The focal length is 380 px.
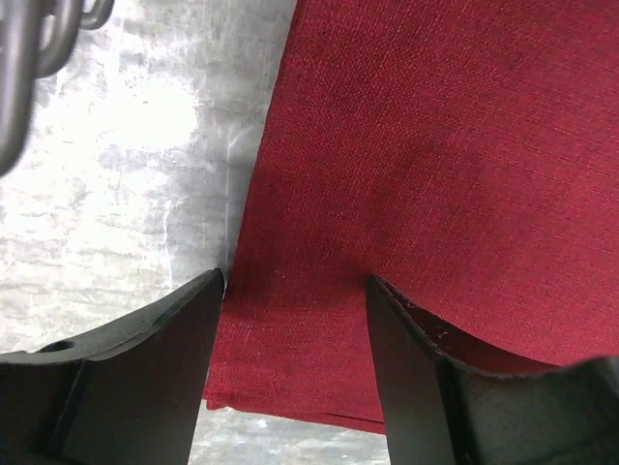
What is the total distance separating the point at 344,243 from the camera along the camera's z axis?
0.472 feet

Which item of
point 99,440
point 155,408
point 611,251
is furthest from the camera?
point 611,251

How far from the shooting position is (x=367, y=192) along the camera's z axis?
0.13 metres

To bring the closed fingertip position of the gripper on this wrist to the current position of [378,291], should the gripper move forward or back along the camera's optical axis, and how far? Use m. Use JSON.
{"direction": "back", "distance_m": 0.025}

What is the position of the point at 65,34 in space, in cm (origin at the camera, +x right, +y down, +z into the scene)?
(-4.0, -3.3, 6.2)

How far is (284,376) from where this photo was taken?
0.602 ft

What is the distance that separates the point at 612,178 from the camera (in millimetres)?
131

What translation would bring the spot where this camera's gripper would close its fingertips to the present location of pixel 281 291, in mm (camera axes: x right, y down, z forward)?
(-5, 5, 5)

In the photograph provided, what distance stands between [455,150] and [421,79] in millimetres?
27

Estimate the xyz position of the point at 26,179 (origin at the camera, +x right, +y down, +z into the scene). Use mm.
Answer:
(-98, -19, 130)

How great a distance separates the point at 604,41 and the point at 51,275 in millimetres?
208

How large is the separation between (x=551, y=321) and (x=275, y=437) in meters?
0.16

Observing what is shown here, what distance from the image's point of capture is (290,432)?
217 millimetres

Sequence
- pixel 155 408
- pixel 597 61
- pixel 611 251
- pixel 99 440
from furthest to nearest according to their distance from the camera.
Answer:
1. pixel 611 251
2. pixel 597 61
3. pixel 155 408
4. pixel 99 440

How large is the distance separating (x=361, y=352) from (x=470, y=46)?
0.13m

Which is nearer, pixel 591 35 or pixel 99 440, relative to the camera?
pixel 99 440

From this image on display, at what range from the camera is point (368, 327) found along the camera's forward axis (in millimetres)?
140

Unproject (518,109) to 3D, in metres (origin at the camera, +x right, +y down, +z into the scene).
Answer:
(0.067, -0.040, 0.119)

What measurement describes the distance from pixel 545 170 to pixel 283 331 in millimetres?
119

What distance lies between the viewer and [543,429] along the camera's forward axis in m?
0.04

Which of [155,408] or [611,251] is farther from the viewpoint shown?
[611,251]

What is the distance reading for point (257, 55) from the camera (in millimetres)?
111

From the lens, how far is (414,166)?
0.13 meters

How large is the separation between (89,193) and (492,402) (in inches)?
5.41

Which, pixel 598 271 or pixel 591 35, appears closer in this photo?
pixel 591 35

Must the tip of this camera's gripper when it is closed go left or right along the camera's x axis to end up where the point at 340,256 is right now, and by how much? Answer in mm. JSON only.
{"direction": "right", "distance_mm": 19}

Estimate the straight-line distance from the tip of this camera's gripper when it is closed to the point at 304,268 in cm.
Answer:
0.6
